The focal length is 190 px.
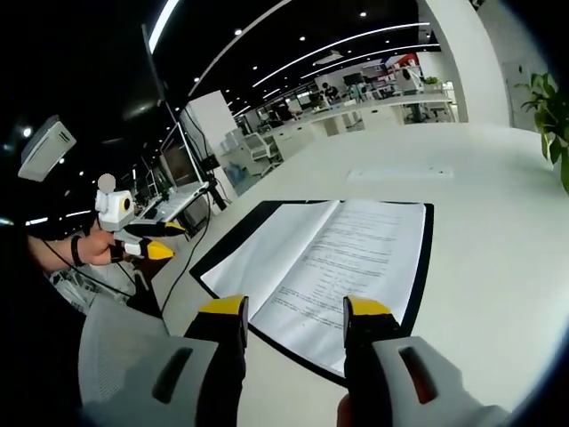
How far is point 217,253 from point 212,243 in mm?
71

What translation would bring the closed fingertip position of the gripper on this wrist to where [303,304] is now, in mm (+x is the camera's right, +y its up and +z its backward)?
(11, -53, -102)

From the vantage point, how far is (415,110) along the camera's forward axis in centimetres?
298.5

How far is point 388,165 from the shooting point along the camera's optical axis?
18.56 inches

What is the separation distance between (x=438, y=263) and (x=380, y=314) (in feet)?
0.625

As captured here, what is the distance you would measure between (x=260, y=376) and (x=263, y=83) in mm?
6255

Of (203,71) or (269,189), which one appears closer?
(269,189)

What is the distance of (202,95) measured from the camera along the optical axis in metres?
3.698

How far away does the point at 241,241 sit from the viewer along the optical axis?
450 mm

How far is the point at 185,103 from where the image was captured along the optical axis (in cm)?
348.7

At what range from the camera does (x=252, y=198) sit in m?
0.670

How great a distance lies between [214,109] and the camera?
12.621 feet

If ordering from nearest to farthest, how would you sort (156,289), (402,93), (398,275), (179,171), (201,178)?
(398,275)
(156,289)
(201,178)
(179,171)
(402,93)

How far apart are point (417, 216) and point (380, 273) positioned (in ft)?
0.441

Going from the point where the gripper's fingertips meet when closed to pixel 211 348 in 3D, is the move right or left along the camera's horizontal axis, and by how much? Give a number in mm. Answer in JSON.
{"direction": "left", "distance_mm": 35}

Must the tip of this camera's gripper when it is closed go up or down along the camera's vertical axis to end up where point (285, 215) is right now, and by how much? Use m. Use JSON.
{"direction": "up", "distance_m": 0.066}

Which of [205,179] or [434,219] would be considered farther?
[205,179]

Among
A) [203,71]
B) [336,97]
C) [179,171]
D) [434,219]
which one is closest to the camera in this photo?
[434,219]

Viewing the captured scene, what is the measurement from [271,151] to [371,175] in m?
3.065

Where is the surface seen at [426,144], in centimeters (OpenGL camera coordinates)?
(46.4, 25.2, -49.0)

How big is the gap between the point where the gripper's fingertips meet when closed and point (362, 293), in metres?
0.120

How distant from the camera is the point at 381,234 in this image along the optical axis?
274 millimetres

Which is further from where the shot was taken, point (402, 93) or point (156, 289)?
point (402, 93)

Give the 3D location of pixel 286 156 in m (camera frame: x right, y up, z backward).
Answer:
(-0.087, 1.016, -2.995)

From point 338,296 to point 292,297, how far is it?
0.064m

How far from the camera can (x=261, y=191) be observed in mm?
696

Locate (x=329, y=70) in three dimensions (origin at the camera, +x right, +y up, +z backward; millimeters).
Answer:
(1175, 4611, -4482)
